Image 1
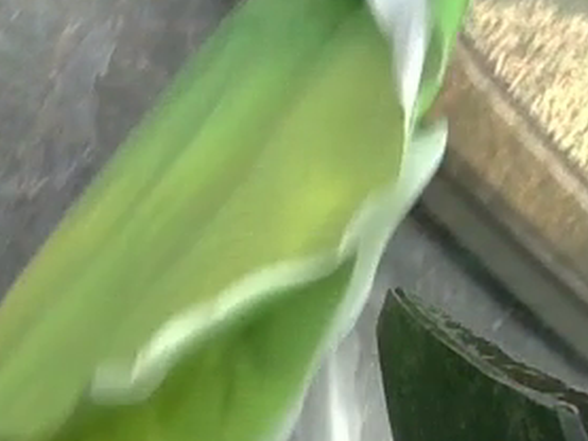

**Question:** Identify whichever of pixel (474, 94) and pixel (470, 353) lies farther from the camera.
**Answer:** pixel (474, 94)

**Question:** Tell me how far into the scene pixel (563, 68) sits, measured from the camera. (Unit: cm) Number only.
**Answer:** 53.5

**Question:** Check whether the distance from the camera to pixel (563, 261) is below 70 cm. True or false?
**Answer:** True

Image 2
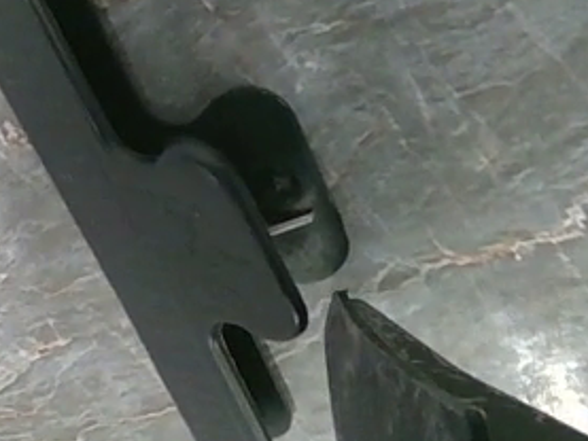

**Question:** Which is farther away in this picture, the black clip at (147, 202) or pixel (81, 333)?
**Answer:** pixel (81, 333)

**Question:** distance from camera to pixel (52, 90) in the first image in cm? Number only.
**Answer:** 44.0

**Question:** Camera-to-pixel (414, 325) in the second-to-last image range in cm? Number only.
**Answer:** 13.6

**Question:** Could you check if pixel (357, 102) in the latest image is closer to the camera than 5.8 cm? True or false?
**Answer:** False

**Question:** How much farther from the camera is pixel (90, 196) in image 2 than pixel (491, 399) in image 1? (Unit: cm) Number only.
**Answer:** 4.4

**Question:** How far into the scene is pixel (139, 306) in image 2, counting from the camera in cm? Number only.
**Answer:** 16.3

